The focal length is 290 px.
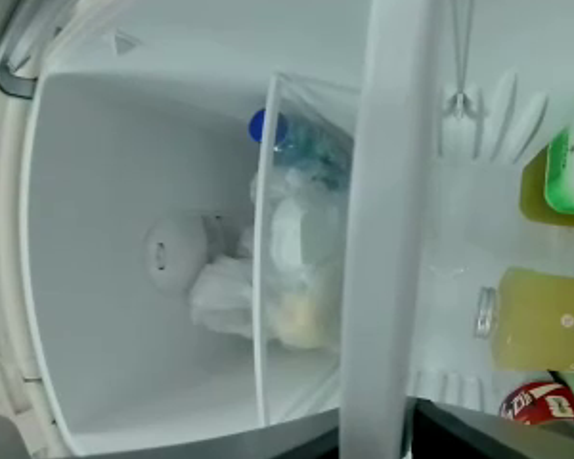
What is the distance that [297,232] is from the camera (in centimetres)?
35.7

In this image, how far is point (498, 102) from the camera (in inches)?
8.35

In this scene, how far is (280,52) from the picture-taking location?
0.24 m

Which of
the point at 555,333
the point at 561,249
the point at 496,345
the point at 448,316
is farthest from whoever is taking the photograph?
the point at 448,316

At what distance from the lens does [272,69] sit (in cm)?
27.1

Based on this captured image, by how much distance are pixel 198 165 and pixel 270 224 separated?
0.20 meters

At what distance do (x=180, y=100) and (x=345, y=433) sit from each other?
0.40 meters

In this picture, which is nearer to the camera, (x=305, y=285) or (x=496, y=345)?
(x=496, y=345)

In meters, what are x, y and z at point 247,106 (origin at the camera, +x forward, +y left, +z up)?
(0.375, 0.055, 0.154)

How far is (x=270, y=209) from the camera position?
0.37 m

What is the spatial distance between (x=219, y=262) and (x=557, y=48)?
1.544 ft

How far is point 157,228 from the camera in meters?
0.44

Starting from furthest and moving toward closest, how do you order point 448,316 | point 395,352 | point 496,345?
point 448,316
point 496,345
point 395,352

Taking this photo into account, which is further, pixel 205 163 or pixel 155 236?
pixel 205 163

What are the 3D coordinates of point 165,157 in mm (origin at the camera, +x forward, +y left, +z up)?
(439, 178, 102)

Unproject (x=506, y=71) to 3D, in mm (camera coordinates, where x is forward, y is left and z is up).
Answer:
(167, -157, 132)

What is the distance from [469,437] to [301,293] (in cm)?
34.4

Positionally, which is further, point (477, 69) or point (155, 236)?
point (155, 236)

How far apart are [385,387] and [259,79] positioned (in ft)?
1.01

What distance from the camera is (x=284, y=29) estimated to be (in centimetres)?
20.5

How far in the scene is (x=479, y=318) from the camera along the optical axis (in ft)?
0.74

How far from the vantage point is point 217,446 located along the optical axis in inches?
2.77

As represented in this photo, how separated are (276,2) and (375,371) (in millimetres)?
219
